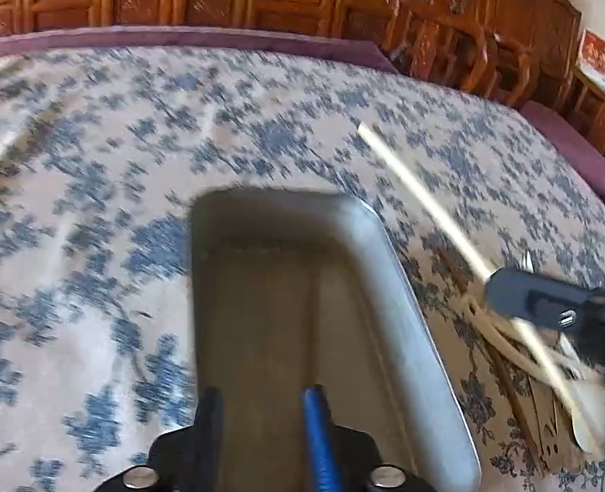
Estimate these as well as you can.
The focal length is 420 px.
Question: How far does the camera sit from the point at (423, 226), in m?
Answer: approx. 0.374 metres

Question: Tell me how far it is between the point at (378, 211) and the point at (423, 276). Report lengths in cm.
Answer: approx. 7.9 centimetres

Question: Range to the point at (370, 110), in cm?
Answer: approx. 55.0 centimetres

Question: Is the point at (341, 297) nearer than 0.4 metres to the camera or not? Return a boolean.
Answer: true

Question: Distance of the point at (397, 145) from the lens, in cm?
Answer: approx. 48.6 centimetres

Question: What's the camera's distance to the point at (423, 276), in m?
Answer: approx. 0.325 metres

